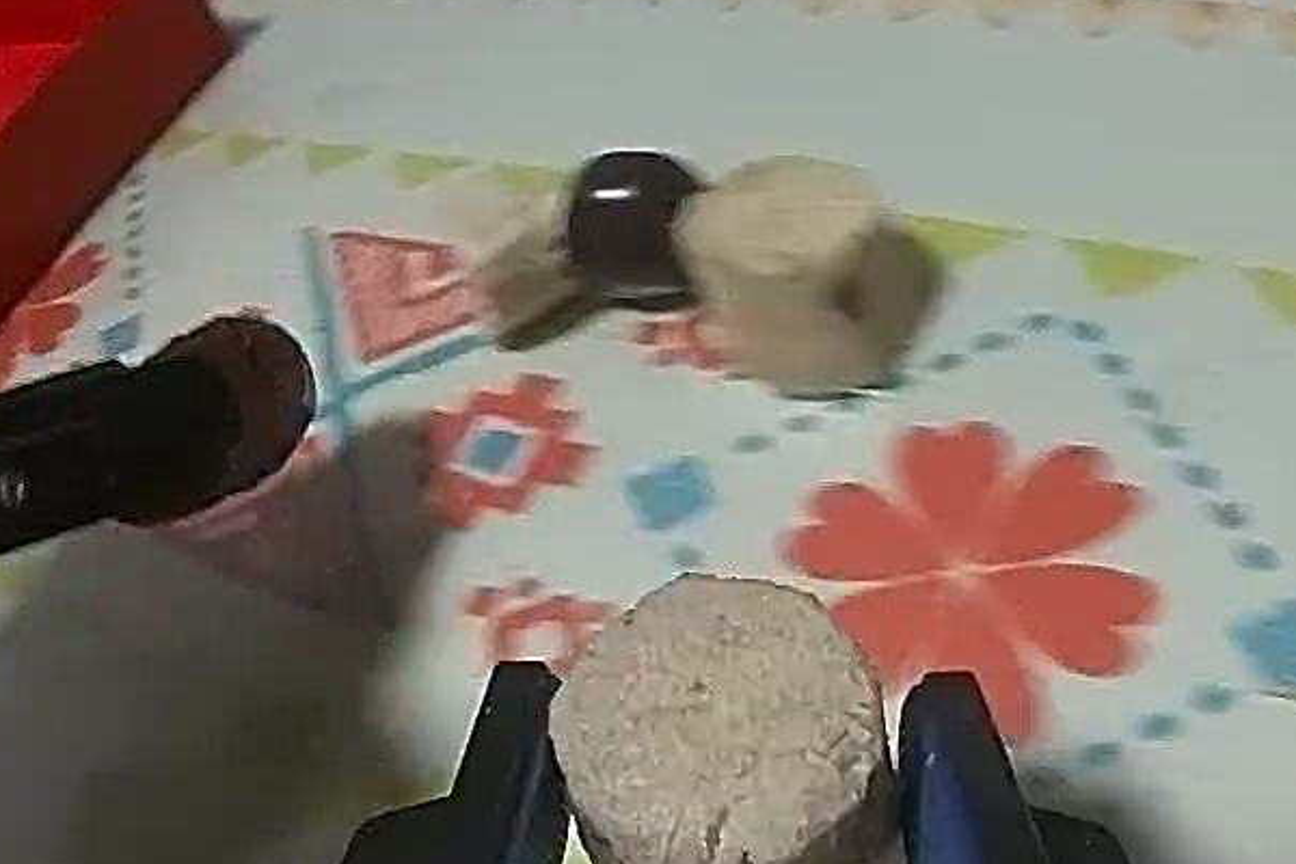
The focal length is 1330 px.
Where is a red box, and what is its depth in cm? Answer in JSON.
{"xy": [111, 33], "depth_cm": 31.8}
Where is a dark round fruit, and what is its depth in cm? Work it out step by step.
Position in the image: (627, 199)
Edges: (624, 304), (636, 151)
Apparent size = √((636 − 624)² + (304 − 151)²) = 153 px
True size ≈ 2.6 cm
Depth = focal length × true size ÷ apparent size = 1330 × 2.6 ÷ 153 = 22.6 cm
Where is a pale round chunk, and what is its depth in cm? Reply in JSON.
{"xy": [722, 724], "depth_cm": 10.8}
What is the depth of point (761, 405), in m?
0.215
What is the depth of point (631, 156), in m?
0.226
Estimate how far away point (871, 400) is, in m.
0.209
